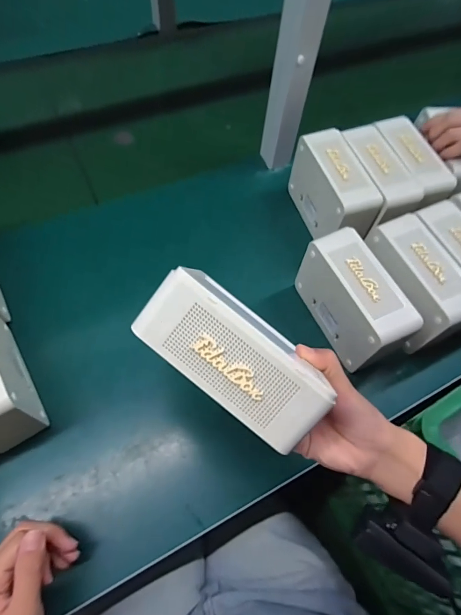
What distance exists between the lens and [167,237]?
54.8cm

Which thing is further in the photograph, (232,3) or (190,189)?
(232,3)

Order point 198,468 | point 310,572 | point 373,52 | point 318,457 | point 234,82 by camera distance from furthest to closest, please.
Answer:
1. point 373,52
2. point 234,82
3. point 310,572
4. point 198,468
5. point 318,457

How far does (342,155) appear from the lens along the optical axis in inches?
18.28

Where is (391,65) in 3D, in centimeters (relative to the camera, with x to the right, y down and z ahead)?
(38.2, -57.6, 87.3)

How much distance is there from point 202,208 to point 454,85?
0.688 metres

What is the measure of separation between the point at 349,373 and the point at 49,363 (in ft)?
1.167

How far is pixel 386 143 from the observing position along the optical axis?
1.581ft

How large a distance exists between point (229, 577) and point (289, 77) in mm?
633

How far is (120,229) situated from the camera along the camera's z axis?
1.708ft

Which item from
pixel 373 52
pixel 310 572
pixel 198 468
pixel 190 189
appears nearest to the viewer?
pixel 198 468

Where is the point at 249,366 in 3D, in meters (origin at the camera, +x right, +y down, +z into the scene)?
(0.013, 0.038, 0.239)

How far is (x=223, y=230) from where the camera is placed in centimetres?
57.1

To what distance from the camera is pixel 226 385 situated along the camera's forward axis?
9.52 inches

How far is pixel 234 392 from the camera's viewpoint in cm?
24.2

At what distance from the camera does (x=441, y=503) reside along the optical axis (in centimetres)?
28.0

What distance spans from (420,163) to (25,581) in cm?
59.4

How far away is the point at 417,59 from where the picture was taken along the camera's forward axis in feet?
2.775

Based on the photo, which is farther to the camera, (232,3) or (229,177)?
(232,3)

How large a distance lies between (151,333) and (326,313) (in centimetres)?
26.1

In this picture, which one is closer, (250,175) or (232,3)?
(250,175)

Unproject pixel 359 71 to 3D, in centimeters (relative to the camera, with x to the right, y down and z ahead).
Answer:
(31.8, -57.8, 90.1)

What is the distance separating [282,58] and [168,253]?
29.5 centimetres
